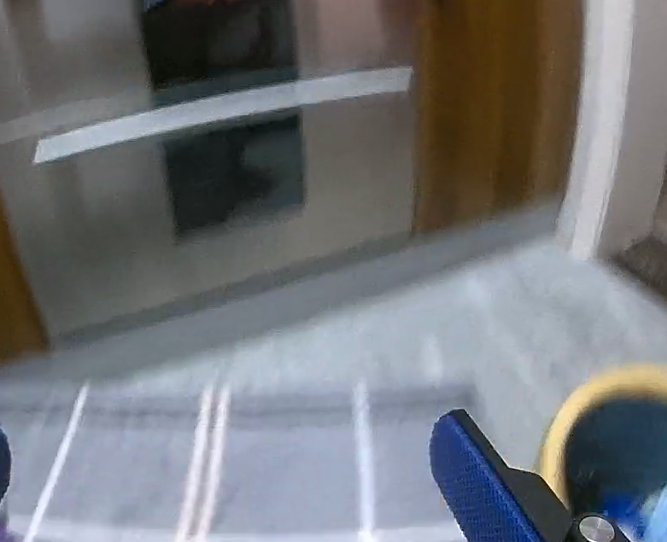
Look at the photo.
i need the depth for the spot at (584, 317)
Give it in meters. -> 0.88 meters
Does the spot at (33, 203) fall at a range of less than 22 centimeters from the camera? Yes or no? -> no
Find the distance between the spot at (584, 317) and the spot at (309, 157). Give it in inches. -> 22 inches
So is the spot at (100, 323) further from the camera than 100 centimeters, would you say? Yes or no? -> no
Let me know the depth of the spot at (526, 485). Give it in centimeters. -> 9 centimeters
